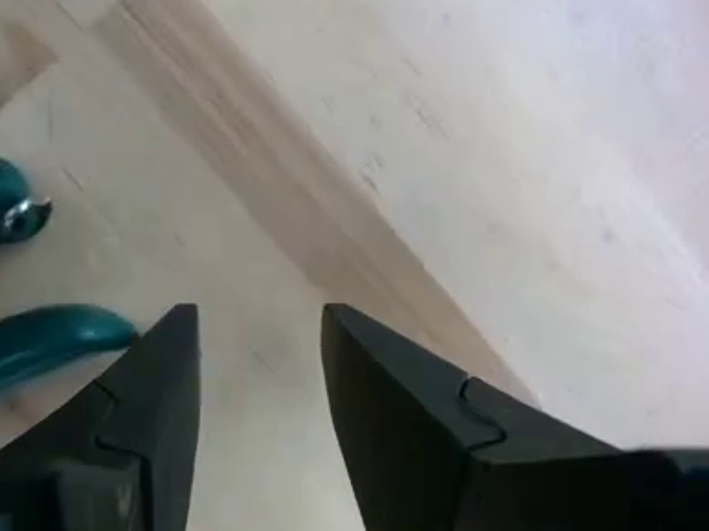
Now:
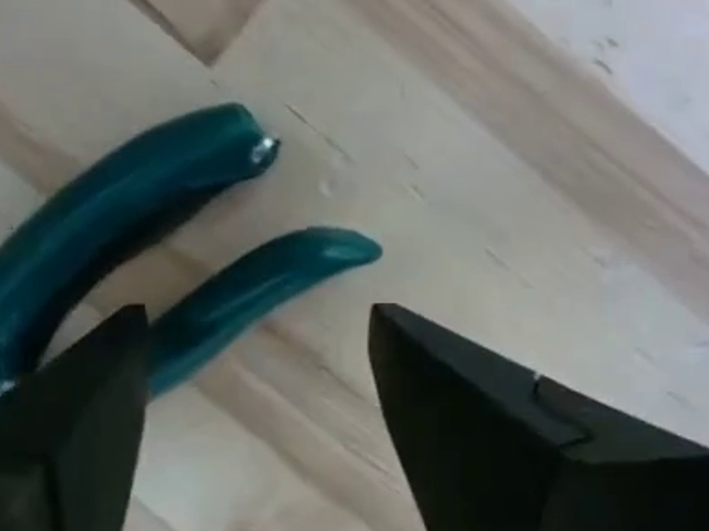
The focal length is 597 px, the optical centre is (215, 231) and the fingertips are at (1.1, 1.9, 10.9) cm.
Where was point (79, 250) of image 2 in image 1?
out of view
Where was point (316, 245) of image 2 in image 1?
[71, 323]
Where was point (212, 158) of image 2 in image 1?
out of view
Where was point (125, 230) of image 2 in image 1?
out of view
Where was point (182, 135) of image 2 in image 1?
out of view
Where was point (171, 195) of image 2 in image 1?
out of view
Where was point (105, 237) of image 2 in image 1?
out of view
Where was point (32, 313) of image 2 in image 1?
out of view
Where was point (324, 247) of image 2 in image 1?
[78, 325]
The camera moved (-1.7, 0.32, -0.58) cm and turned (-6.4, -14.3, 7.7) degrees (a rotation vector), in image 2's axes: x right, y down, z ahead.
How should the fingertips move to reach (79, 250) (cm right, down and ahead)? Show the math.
Same point in image 1: out of view, so can't triangulate
Estimated depth ≈ 12.6 cm
Right of the camera = (x - centre x) · depth / focal length = (79 - 215) · 12.6 / 597 = -2.9 cm
Down from the camera = (y - centre y) · depth / focal length = (250 - 231) · 12.6 / 597 = 0.4 cm
Offset = (right, down, depth) - fingertips = (-2.9, 0.4, 12.6) - (1.1, 1.9, 10.9) = (-4.0, -1.5, 1.7) cm
Would the fingertips close on that exact spot? no
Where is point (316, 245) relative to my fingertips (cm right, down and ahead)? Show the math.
Same point in image 1: (71, 323)
Lens distortion: small
Without the rotation = (71, 323) rotated by (6.4, 14.3, -7.7) degrees = (232, 262)
Parallax in x = 232 - 316 = -84 px
Pixels from centre = 232 - 215 = 17 px
Depth = (focal length · move right - pixels from centre · move ahead) / parallax = (597 · (-1.7) - 17 · (-0.58)) / (-84) = (-1014.9 - (-9.86)) / (-84) = -1005.04 / (-84) = 12.0 cm
Right of the camera = (x - centre x) · depth / focal length = (316 - 215) · 12.0 / 597 = 2.0 cm
Down from the camera = (y - centre y) · depth / focal length = (245 - 231) · 12.0 / 597 = 0.3 cm
Offset = (right, down, depth) - fingertips = (2.0, 0.3, 12.0) - (1.1, 1.9, 10.9) = (0.9, -1.6, 1.1) cm
Would the fingertips close on that exact spot? maybe
